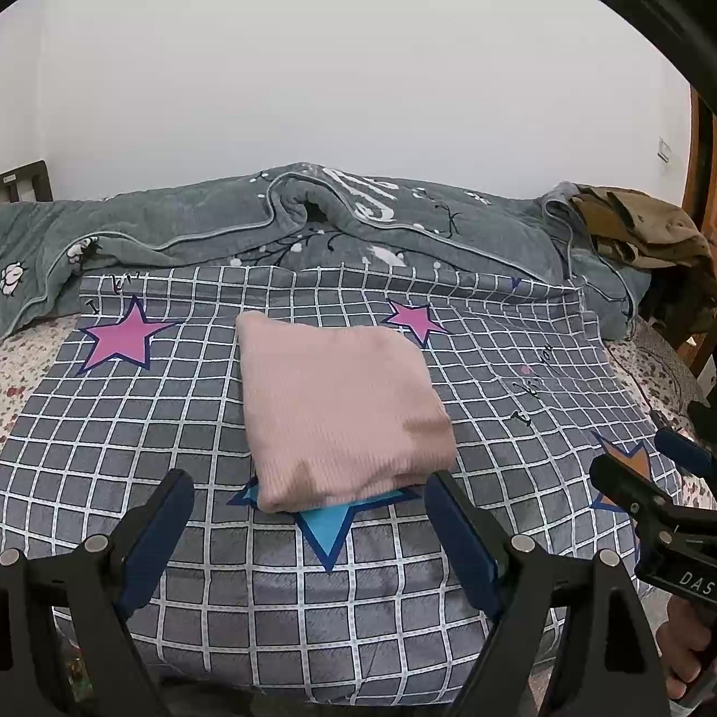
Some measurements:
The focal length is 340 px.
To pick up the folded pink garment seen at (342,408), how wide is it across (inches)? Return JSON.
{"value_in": 7.6}
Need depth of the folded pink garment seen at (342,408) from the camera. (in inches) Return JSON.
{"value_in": 12.3}
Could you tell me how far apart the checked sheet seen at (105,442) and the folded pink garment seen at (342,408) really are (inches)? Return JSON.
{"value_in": 10.2}
